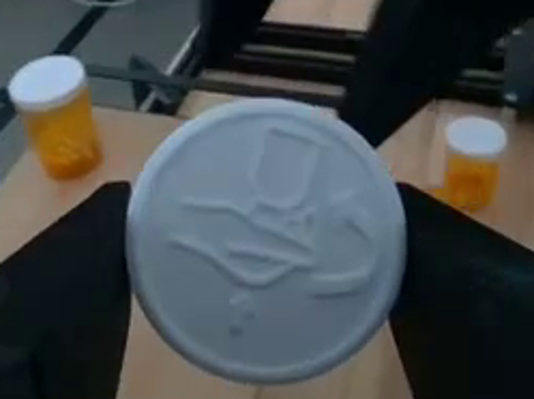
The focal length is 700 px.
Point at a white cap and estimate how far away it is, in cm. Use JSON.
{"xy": [264, 204], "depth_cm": 9.0}
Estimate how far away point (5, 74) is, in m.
2.297
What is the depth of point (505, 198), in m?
0.567
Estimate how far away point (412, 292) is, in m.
0.090
